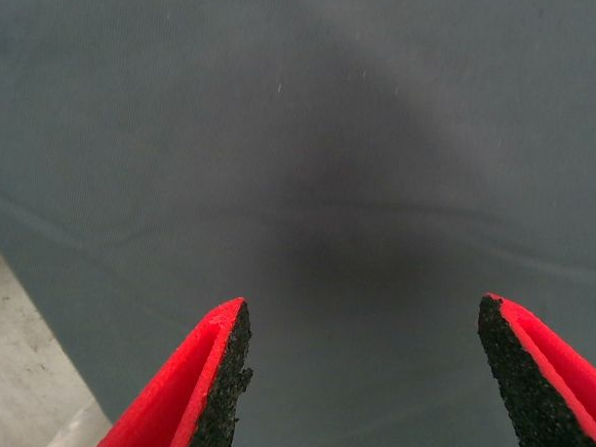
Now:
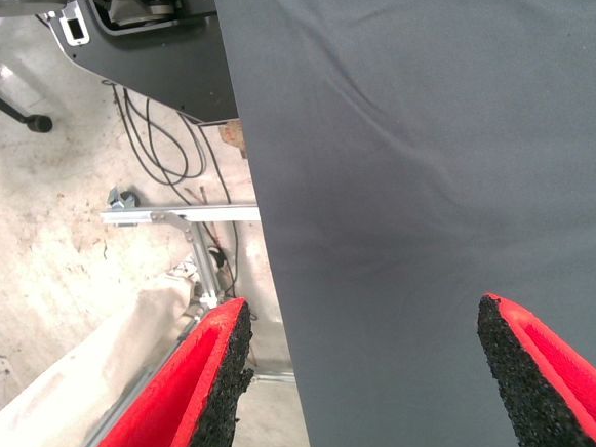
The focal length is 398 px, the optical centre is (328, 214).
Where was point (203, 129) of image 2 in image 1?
hidden
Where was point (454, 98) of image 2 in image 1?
hidden
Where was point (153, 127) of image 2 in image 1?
hidden
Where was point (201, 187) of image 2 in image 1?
hidden
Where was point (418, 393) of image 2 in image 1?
out of view
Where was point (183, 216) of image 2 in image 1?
hidden
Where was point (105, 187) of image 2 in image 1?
hidden
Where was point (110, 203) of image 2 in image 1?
hidden
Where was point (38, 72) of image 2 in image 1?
out of view
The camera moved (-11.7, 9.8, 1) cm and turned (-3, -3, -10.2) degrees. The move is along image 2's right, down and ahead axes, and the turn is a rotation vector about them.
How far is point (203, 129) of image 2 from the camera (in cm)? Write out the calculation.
Same point in image 1: hidden, so can't triangulate
Depth by eye ~ 127.3 cm
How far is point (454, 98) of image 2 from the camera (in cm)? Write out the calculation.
Same point in image 1: hidden, so can't triangulate
Depth by eye ~ 22.3 cm
